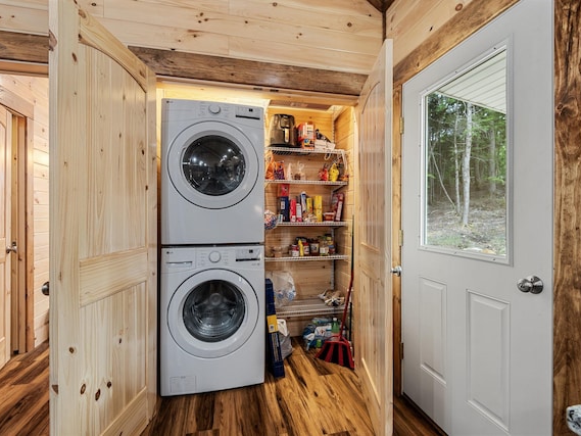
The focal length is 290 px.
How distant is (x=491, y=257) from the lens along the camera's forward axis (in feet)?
4.06

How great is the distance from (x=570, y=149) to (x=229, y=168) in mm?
1688

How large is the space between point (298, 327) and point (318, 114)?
2114 mm

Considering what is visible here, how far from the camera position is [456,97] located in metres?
1.45

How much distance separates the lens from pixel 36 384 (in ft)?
6.52

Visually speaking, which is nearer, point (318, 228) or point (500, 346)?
point (500, 346)

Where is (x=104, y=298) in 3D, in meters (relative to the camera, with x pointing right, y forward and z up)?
(-0.82, 1.29, -0.35)

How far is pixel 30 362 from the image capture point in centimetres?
227

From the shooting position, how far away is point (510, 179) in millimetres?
1161

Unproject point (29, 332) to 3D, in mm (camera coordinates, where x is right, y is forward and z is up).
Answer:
(-2180, 2440, -953)

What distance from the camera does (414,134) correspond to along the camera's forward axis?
1.71 m

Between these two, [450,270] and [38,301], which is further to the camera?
[38,301]

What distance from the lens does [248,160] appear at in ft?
6.33

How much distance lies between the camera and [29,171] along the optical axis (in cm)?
244

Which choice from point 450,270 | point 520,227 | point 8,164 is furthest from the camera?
point 8,164

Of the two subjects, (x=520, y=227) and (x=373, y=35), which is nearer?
(x=520, y=227)

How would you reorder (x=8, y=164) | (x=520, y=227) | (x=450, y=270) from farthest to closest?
1. (x=8, y=164)
2. (x=450, y=270)
3. (x=520, y=227)

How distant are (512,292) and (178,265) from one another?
172 cm

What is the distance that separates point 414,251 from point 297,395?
1.18m

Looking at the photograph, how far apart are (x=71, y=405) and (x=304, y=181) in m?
2.07

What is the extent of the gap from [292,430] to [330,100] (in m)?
2.06

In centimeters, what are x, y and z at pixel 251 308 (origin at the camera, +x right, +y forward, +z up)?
(-26, 193, -60)

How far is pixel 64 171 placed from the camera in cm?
106
